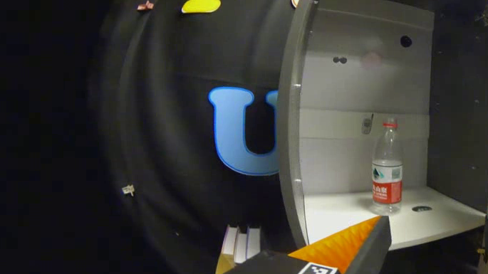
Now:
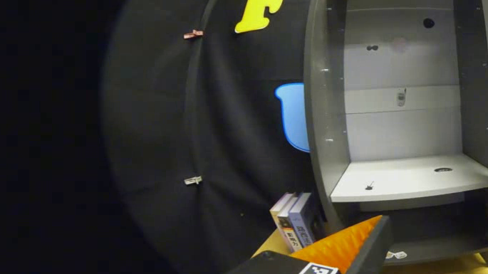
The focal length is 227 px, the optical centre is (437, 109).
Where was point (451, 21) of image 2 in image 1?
[429, 44]
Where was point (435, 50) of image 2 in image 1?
[409, 74]
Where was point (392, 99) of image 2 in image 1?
[357, 125]
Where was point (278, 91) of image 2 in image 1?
[213, 94]
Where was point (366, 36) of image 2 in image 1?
[335, 44]
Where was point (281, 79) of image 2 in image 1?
[217, 79]
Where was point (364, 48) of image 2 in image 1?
[330, 58]
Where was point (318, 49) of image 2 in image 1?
[298, 50]
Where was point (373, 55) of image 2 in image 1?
[339, 68]
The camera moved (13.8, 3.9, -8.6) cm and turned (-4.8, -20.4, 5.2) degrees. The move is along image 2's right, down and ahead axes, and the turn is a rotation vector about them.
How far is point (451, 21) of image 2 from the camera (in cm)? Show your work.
Match in image 1: (429, 44)
Lens distortion: too large to triangulate
Depth: about 71.3 cm
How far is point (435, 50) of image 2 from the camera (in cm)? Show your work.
Match in image 1: (409, 74)
Lens distortion: too large to triangulate
Depth: about 71.0 cm
